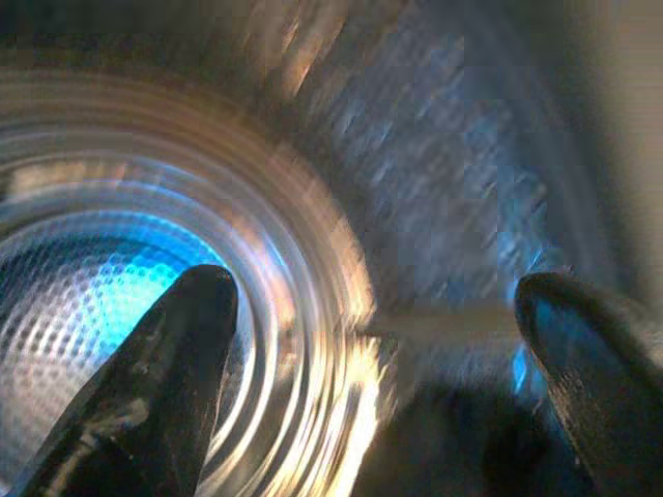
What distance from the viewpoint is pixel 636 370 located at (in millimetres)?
63

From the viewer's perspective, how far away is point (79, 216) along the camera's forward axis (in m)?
0.480

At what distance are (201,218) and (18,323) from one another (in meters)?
0.219

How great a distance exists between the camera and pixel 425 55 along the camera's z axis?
0.374m

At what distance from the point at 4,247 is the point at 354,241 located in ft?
1.250

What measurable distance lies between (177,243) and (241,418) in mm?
226

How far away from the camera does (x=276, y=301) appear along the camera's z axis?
53.2cm

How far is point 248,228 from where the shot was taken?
0.526 metres

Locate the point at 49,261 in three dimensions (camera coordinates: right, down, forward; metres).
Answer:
(-0.316, 0.015, 0.462)

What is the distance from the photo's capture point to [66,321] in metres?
0.466

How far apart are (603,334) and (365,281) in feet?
1.544

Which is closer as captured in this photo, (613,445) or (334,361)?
(613,445)

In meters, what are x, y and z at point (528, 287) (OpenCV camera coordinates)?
(0.041, 0.008, 0.090)

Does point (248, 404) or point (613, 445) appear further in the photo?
point (248, 404)

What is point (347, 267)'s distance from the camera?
0.540 meters

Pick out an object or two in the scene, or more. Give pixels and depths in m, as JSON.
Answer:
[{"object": "drum", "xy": [155, 258], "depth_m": 0.500}]

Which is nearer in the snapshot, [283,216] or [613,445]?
[613,445]

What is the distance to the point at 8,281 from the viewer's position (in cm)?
43.5
